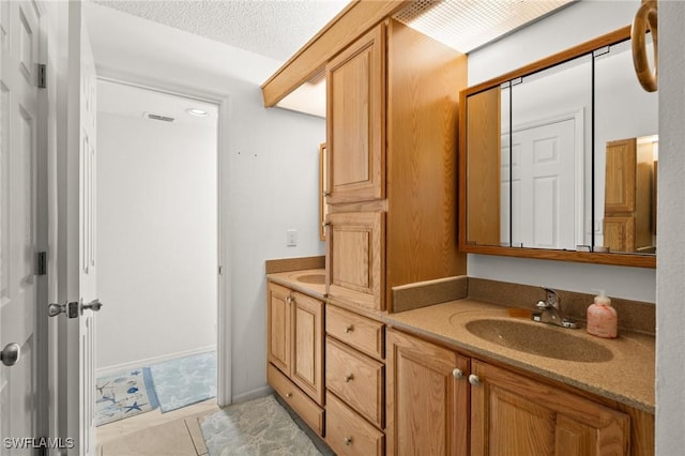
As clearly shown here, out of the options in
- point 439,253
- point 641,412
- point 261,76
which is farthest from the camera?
point 261,76

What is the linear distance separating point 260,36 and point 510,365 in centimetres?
230

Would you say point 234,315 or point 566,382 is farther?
point 234,315

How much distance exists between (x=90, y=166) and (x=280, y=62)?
152 cm

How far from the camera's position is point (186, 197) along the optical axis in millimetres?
3131

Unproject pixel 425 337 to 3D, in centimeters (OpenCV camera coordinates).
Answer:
(30, 40, 120)

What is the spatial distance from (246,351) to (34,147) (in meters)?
1.70

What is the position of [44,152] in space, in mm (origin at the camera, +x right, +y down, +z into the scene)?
(-1099, -278, 1216)

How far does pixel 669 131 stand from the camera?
48cm

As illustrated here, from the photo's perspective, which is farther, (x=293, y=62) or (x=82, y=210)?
(x=293, y=62)

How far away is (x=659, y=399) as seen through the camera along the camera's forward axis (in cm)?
49

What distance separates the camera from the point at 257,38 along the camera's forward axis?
2.19 m

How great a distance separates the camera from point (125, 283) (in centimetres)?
285

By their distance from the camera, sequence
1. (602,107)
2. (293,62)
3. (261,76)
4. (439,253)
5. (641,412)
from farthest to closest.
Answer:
(261,76), (293,62), (439,253), (602,107), (641,412)

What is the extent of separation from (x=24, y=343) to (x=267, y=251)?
146 cm

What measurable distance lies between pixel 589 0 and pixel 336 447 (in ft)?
7.35

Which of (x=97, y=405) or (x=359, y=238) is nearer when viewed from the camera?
(x=359, y=238)

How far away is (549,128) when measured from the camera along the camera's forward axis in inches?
54.4

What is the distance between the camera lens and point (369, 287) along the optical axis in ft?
4.80

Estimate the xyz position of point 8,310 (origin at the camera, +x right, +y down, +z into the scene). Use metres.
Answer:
(-0.93, 0.23, 0.92)

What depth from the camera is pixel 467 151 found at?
1.61m

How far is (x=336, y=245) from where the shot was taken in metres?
1.68

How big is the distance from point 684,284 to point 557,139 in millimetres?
1076
